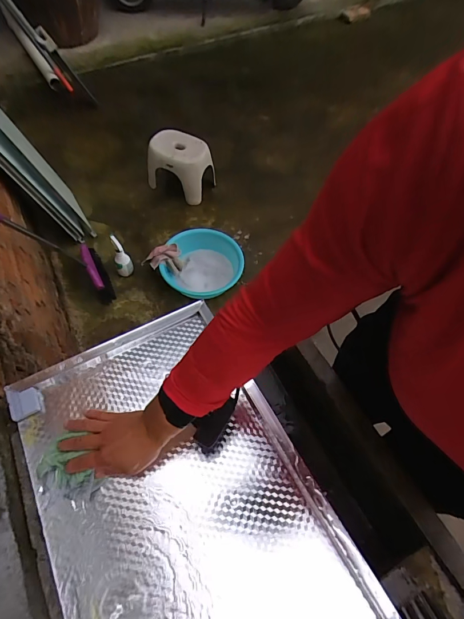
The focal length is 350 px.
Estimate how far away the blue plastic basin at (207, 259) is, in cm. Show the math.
Opposite edges: (158, 265), (244, 265)
True size ≈ 40.2 cm
Size in the image = 244 − 158 = 86 px
Distance = focal length × true size ÷ size in the image = 350 × 40.2 ÷ 86 = 163.6 cm
